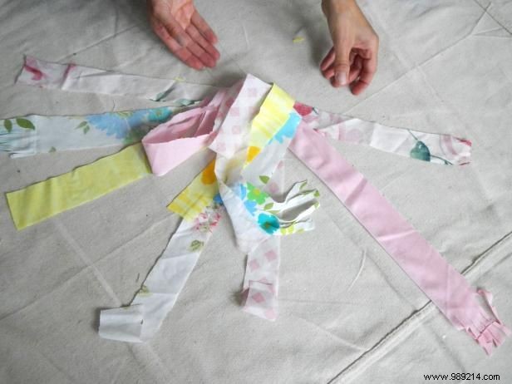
How long is the pink fabric strip @ (x=401, y=241) please in m?
0.56
Measured side to side, is the yellow fabric strip @ (x=77, y=187) larger than 0.1 metres?
No
For my lab report, what is the width of the pink fabric strip @ (x=401, y=241) in m?
0.06
In the actual world, the pink fabric strip @ (x=401, y=241) is how far from the yellow fabric strip @ (x=77, y=187) in m?
0.63
